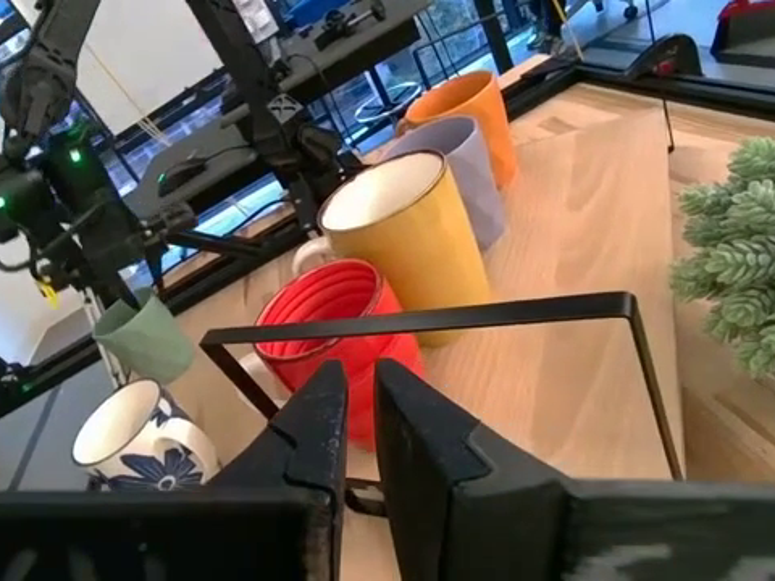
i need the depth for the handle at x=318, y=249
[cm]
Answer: About 36.7 centimeters.
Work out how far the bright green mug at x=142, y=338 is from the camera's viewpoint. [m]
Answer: About 0.597 meters.
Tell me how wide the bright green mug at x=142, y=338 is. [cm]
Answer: About 7.7 centimeters.
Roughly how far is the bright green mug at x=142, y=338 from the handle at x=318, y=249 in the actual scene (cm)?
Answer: About 31.4 centimeters.
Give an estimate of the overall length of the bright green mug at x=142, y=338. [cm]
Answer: About 11.8 centimeters.
